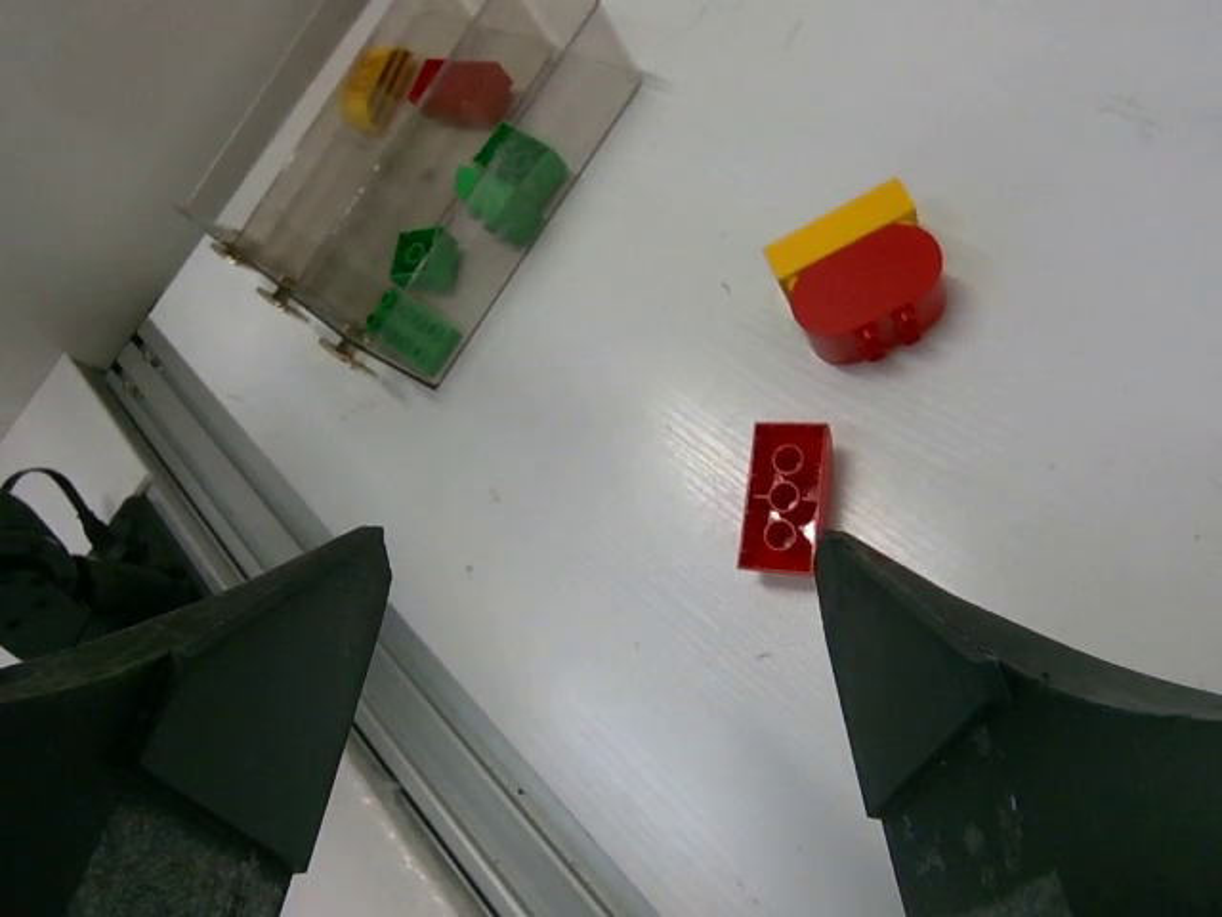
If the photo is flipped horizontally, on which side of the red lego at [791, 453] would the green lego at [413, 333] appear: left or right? Right
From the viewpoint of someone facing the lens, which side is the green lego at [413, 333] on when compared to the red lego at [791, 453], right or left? Right
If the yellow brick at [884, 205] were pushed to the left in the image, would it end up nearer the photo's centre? Yes
